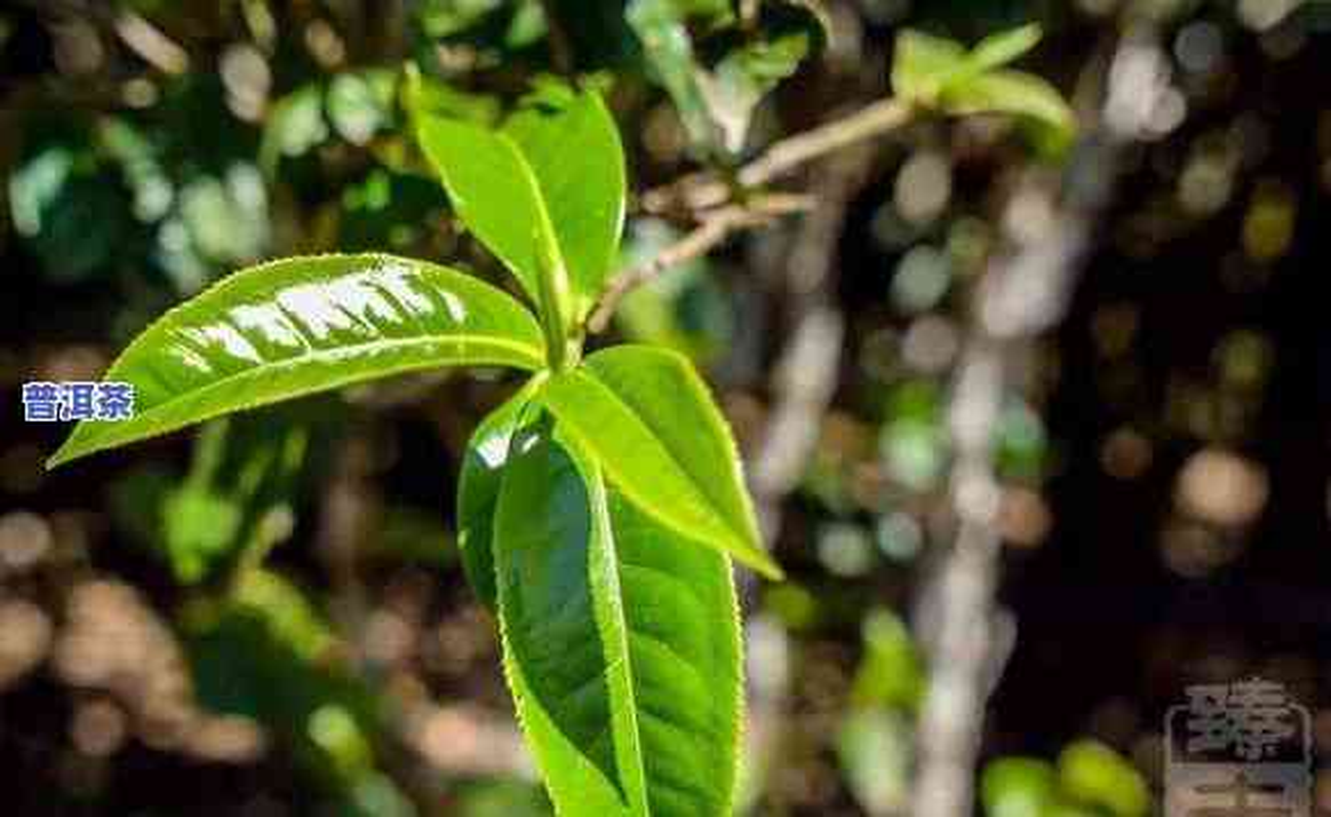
Question: The sunlit leaf at (305, 342) length (millimeters)?
Answer: approximately 79 millimeters

Question: Estimate the camera's range to the thin branch at (780, 159). (Unit: millimeters)
Answer: approximately 605 millimeters

Question: Teleop here, how wide is the tea plant at (566, 447) so I can set the jaws (millimeters)?
Answer: approximately 128 millimeters

